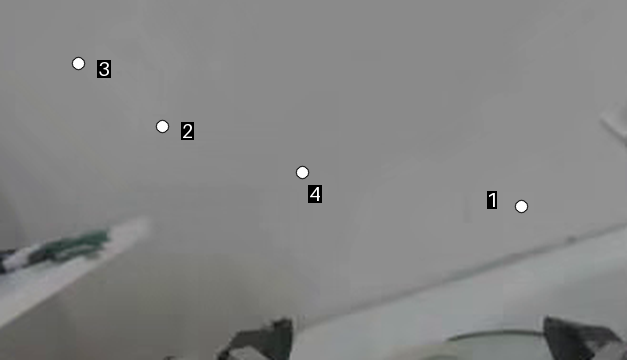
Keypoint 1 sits 71.8 cm from the camera.
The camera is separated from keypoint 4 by 76.5 cm.
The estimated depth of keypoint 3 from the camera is 79.6 cm.
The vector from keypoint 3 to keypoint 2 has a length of 12.6 cm.
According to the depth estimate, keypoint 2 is 79.0 cm from the camera.
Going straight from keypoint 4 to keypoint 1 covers 26.5 cm.
